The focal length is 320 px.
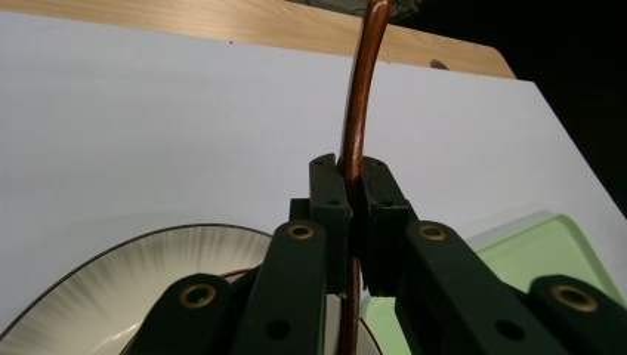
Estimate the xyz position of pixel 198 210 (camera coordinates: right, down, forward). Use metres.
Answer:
(-0.074, 0.021, 0.208)

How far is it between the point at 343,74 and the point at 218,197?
0.200 meters

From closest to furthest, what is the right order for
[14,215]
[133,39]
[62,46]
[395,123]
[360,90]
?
[360,90]
[14,215]
[62,46]
[133,39]
[395,123]

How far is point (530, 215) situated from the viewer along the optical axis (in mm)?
398

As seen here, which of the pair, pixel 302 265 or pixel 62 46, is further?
pixel 62 46

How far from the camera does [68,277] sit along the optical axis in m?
0.137

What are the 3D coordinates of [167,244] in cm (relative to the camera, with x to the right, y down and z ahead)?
(-7.4, 3.4, 16.3)

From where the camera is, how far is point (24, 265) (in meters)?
0.158

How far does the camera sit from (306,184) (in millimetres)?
257

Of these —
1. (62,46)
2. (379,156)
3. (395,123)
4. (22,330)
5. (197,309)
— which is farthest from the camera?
(395,123)

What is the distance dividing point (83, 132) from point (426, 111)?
0.343 metres

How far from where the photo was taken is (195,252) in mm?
169

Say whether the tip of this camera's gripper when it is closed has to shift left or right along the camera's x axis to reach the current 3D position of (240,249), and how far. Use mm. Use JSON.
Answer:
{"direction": "left", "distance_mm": 50}

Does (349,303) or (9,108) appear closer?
(349,303)

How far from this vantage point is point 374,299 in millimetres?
237

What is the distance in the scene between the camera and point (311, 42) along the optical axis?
1.229 ft

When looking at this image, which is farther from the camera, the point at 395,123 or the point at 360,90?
the point at 395,123

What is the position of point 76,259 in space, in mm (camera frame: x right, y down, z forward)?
(-125, 43, 168)

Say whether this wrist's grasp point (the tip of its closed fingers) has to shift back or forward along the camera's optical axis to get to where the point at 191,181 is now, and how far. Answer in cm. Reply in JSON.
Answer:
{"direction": "forward", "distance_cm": 10.3}

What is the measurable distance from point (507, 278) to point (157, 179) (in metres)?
0.332

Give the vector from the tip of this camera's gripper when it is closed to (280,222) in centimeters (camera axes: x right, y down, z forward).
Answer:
(-3.4, 3.0, 12.0)

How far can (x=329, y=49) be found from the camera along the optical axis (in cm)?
38.5

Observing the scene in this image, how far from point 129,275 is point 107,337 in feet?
0.102

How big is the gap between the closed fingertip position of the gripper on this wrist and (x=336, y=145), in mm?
184

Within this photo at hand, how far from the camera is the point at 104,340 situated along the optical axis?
153 mm

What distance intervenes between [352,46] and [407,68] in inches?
2.99

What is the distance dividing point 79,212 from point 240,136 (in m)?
0.115
